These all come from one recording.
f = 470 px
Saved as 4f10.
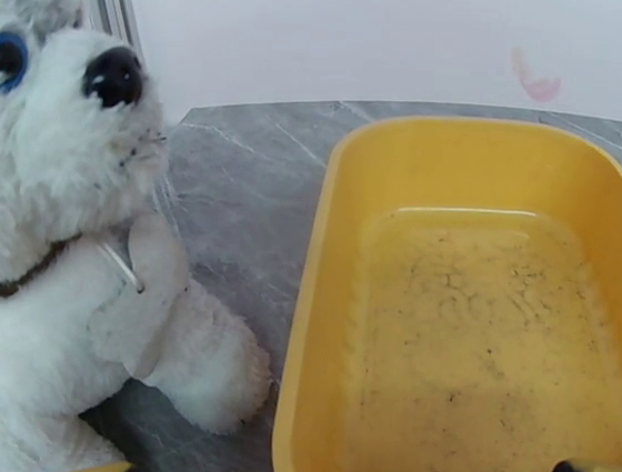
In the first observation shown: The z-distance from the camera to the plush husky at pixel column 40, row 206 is 10.1 cm.
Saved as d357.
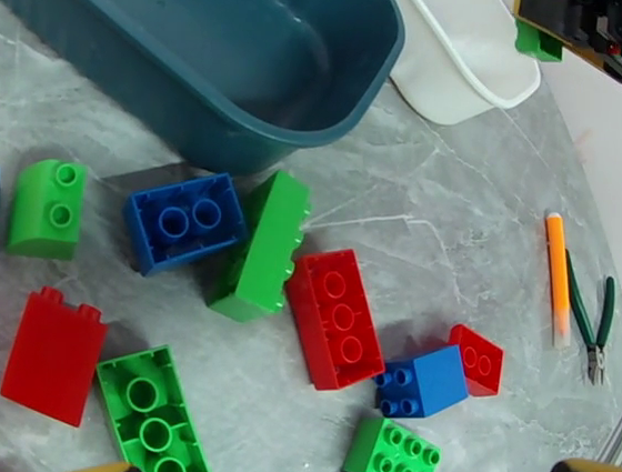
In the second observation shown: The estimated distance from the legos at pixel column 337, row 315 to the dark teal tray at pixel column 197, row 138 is 10.7 cm.
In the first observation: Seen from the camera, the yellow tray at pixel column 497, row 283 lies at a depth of 24.3 cm.
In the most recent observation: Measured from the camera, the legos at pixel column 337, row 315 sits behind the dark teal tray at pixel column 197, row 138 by 3.3 cm.
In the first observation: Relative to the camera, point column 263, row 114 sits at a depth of 44.3 cm.
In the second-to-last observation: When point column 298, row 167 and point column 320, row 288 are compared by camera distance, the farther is point column 298, row 167.
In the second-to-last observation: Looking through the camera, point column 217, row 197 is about 34.2 cm away.
